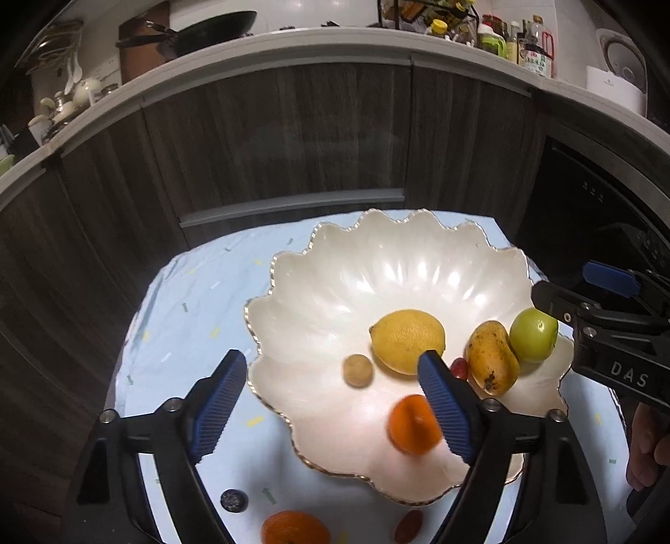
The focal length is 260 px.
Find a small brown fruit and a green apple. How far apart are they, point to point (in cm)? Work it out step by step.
Small brown fruit: at (358, 370), depth ≈ 19.5 cm
Green apple: at (534, 335), depth ≈ 15.5 cm
Difference across the image ≈ 14.2 cm
Depth difference = 19.5 - 15.5 = 4.0 cm
Straight-line distance = √(difference across the image² + depth difference²) = √(14.2² + 4.0²) = 14.8 cm
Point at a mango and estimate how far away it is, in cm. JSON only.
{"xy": [491, 363], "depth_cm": 17.3}
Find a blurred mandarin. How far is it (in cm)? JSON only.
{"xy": [413, 425], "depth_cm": 14.5}
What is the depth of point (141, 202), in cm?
50.7
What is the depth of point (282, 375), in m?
0.18
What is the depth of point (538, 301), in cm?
12.1
